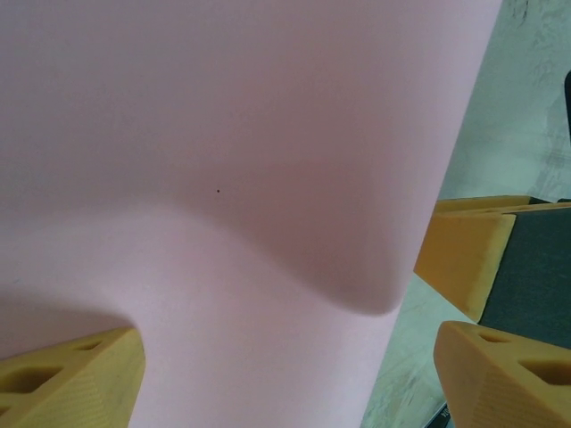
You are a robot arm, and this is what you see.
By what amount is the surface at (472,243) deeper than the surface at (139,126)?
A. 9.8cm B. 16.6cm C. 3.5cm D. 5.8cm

C. 3.5cm

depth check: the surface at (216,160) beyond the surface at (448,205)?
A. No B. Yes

A. No

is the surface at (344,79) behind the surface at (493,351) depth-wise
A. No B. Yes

B. Yes

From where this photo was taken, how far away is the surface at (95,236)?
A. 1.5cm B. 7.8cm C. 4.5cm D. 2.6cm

B. 7.8cm

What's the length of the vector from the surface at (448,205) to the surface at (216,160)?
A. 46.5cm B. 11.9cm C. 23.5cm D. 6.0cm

B. 11.9cm

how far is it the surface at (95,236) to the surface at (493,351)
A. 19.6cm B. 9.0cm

B. 9.0cm

